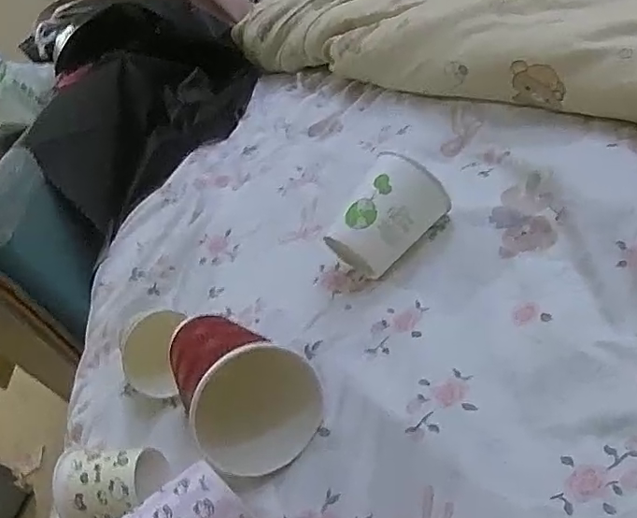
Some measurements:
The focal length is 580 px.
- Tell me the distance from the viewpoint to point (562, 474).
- 248 mm
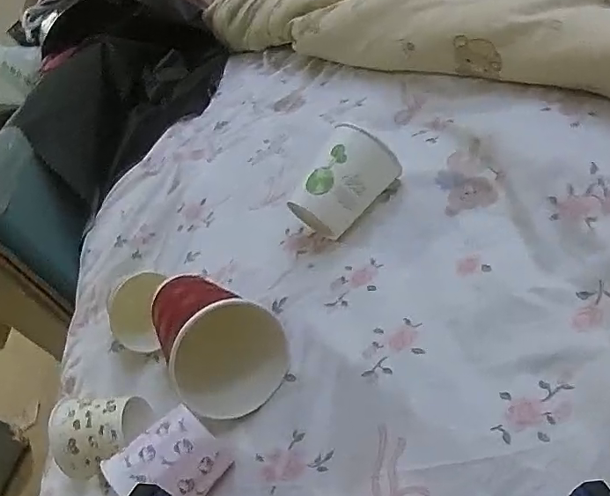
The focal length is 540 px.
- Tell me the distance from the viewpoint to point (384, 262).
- 407 mm
